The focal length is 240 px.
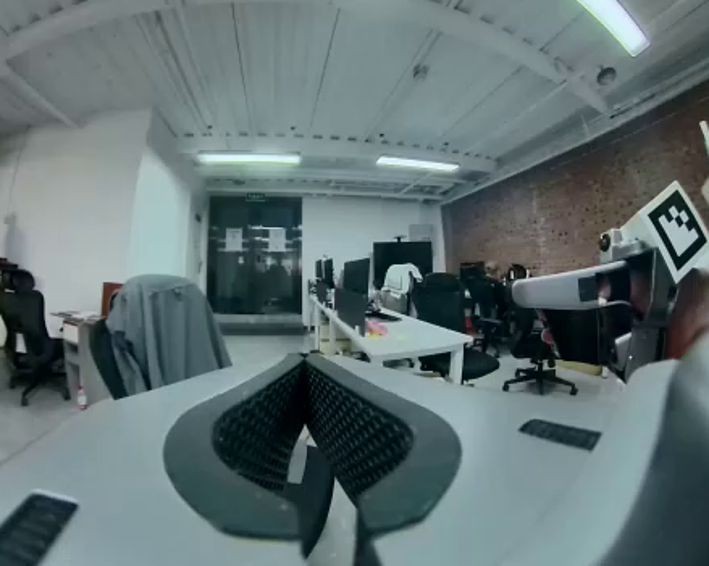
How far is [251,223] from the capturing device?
14.545 feet

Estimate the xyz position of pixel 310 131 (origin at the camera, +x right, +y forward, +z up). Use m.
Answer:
(-0.491, 2.651, 1.896)

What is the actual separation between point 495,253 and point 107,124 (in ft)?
19.252

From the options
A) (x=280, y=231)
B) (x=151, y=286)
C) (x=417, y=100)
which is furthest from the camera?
(x=280, y=231)

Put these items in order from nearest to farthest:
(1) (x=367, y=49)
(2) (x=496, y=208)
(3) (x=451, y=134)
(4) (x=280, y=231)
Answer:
1. (1) (x=367, y=49)
2. (3) (x=451, y=134)
3. (2) (x=496, y=208)
4. (4) (x=280, y=231)

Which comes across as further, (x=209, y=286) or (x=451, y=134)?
(x=209, y=286)

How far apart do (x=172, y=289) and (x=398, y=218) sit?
5.008m

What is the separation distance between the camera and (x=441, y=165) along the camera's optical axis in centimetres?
305.4

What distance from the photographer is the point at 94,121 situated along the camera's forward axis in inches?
52.48

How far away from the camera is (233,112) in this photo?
2026mm

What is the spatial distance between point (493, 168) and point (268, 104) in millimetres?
3697

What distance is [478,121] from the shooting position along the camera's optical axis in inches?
103.16

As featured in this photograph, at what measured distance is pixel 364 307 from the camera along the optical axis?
1442mm

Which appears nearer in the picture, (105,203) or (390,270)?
(105,203)

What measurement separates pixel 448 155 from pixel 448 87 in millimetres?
1556

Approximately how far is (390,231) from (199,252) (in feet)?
12.639

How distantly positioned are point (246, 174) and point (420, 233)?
3.827 metres

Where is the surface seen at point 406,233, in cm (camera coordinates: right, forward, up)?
(114.5, 532.2, 106.3)

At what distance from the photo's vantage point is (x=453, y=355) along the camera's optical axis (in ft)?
4.853

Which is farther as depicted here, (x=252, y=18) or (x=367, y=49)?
(x=367, y=49)

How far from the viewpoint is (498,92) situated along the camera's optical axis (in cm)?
204.1

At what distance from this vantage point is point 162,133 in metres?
1.880

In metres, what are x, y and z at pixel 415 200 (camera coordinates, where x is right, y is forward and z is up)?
(1.431, 5.362, 1.809)
